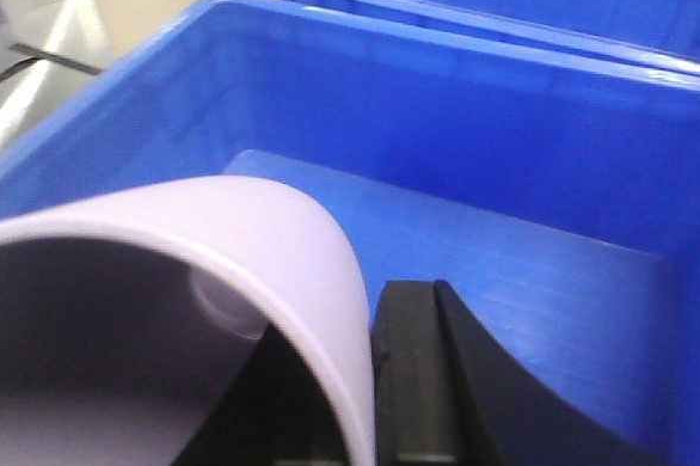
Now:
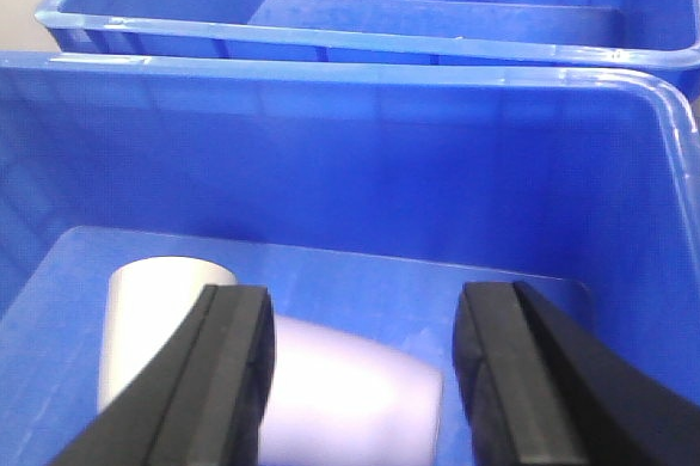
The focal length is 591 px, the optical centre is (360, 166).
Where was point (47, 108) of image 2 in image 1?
[280, 45]
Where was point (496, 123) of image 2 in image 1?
[642, 113]
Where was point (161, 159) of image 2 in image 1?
[353, 101]
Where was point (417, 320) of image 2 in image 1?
[531, 265]
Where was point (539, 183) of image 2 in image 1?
[660, 168]
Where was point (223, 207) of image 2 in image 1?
[386, 150]
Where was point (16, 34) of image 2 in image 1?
out of view
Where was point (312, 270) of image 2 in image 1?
[445, 214]
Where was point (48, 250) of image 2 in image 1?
[230, 161]
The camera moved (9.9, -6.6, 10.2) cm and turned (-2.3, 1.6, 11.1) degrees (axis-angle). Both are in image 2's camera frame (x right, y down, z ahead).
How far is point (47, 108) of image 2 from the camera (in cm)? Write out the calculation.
In image 1: (280, 45)
Lens distortion: small
Corrected for the turn = (280, 45) rotated by (2.3, -1.6, -11.1) degrees = (238, 39)
Parallax in x = 238 - 47 = 191 px
Pixels from centre = 238 - 360 = -122 px
Depth = (focal length · move right - pixels from centre · move ahead) / parallax = (591 · 9.9 - (-122) · 10.2) / 191 = (5850.9 - (-1244.4)) / 191 = 7095.3 / 191 = 37.1 cm
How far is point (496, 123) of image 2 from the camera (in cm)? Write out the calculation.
In image 1: (642, 113)
Lens distortion: small
Corrected for the turn = (642, 113) rotated by (2.3, -1.6, -11.1) degrees = (606, 38)
Parallax in x = 606 - 496 = 110 px
Pixels from centre = 606 - 360 = 246 px
Depth = (focal length · move right - pixels from centre · move ahead) / parallax = (591 · 9.9 - 246 · 10.2) / 110 = (5850.9 - 2509.2) / 110 = 3341.7 / 110 = 30.4 cm
